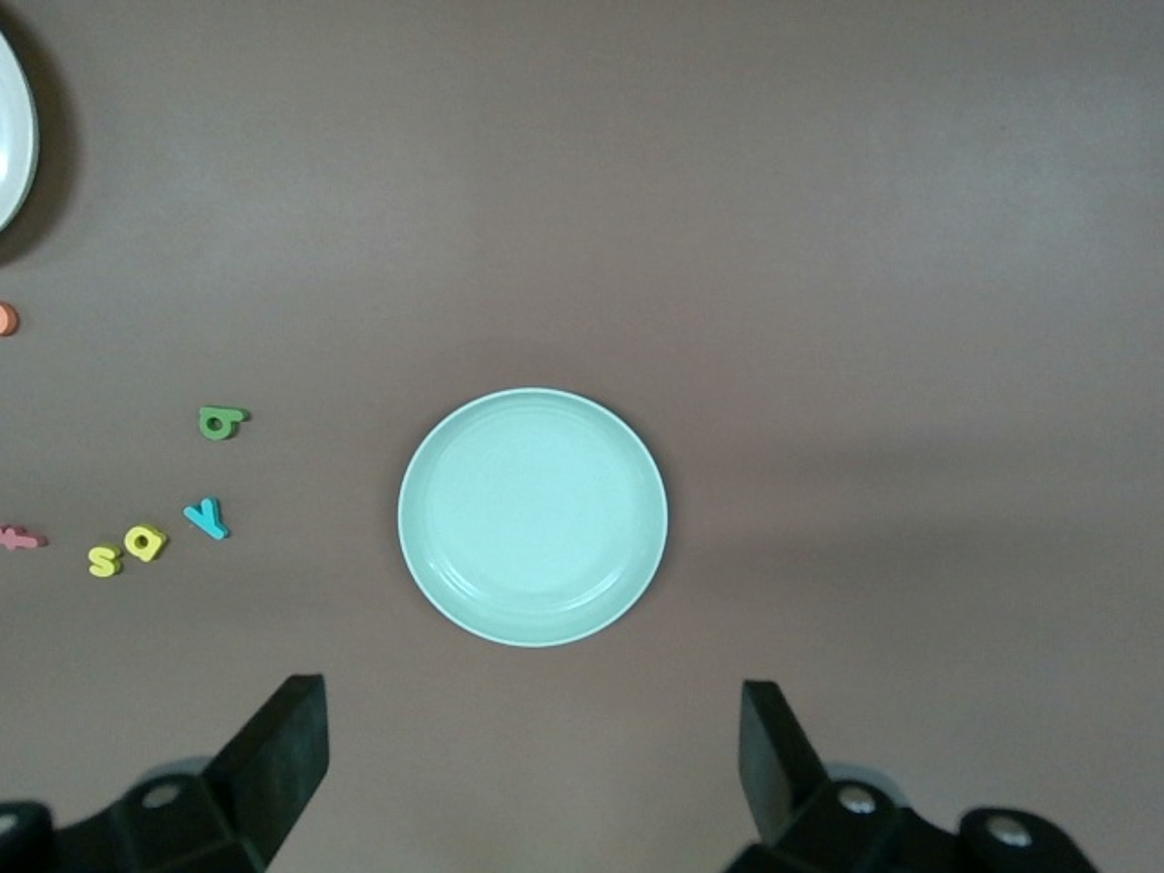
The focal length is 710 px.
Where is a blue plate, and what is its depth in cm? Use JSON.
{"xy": [531, 495], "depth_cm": 53.6}
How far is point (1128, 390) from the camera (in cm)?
53.0
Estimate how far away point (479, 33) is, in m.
0.480
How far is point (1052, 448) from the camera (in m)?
0.538
